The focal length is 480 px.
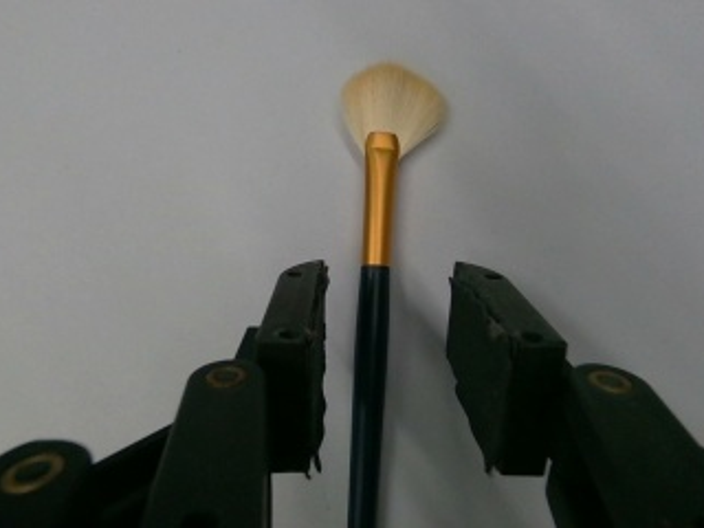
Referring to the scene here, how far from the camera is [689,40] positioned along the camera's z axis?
0.130m

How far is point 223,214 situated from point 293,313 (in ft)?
0.204

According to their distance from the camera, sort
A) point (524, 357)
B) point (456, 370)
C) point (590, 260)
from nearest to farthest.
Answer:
point (524, 357) < point (456, 370) < point (590, 260)

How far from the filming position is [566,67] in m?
0.130

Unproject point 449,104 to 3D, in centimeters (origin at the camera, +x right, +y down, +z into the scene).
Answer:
(2.7, -4.3, 13.1)

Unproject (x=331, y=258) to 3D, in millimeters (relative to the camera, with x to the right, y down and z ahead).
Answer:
(-6, -1, 126)

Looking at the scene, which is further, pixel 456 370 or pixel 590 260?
pixel 590 260

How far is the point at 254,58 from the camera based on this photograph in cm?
13.9

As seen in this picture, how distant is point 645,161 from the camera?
12.5cm

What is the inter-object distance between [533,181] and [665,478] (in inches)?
3.46

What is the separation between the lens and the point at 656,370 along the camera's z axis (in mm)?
116

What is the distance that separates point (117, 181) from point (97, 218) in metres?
0.012

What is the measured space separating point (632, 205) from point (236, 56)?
0.381 ft

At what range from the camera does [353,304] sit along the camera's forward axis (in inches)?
4.86

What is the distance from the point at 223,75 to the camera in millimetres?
139

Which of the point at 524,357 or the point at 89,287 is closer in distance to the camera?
the point at 524,357

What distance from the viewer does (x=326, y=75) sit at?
0.136 m
